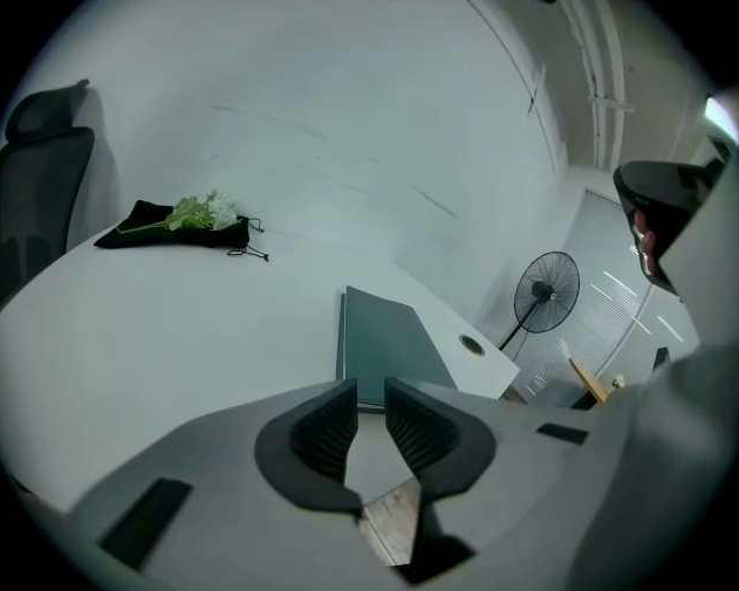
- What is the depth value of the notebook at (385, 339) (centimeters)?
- Close to 23.3 centimeters.
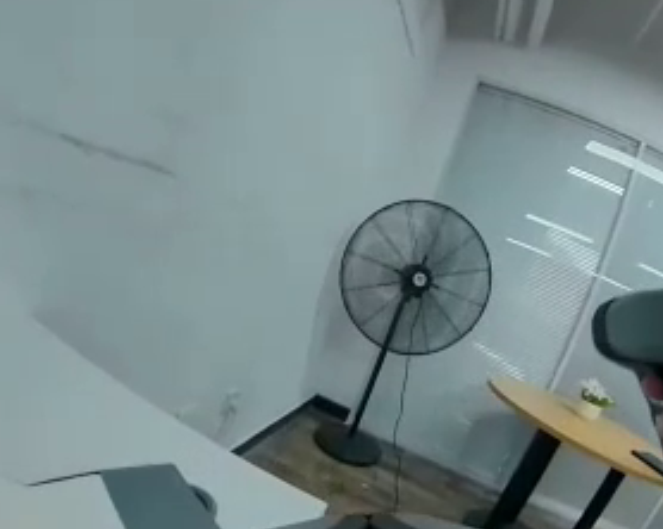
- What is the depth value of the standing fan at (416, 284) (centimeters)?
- Close to 181.3 centimeters.
